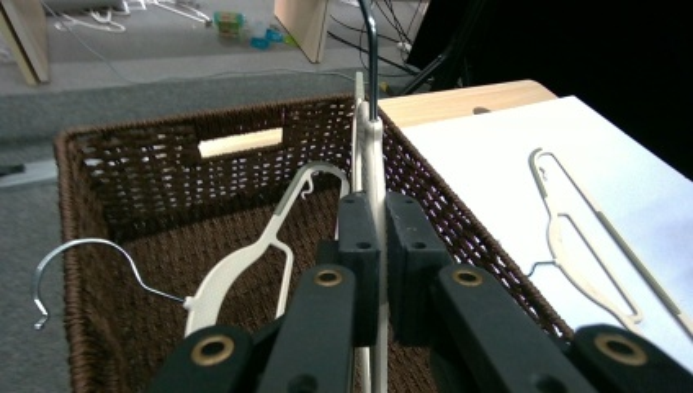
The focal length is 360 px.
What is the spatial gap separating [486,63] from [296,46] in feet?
3.342

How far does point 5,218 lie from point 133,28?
117.8cm

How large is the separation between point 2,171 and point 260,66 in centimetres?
108.8

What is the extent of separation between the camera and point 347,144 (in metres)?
0.396

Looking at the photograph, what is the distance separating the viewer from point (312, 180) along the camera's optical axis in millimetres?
400

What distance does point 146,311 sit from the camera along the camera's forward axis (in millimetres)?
283

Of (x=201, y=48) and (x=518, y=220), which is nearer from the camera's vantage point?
(x=518, y=220)

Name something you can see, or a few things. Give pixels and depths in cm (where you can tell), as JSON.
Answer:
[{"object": "hanger", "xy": [370, 154]}, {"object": "basket", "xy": [123, 172], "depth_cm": 28.4}]

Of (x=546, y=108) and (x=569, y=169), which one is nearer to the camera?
(x=569, y=169)

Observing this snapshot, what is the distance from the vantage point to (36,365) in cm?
78.8

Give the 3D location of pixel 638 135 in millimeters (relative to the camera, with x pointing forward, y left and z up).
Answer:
(1017, -843, 178)

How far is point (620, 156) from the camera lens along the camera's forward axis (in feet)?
2.040

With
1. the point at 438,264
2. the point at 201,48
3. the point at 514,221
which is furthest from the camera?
the point at 201,48

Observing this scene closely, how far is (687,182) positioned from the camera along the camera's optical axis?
2.006 feet

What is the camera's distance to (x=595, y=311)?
0.391m

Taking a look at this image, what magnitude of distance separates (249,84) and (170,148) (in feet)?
4.790

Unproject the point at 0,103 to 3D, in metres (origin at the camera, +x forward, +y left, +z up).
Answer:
(1.253, 1.227, 0.329)

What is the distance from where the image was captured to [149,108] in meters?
1.396
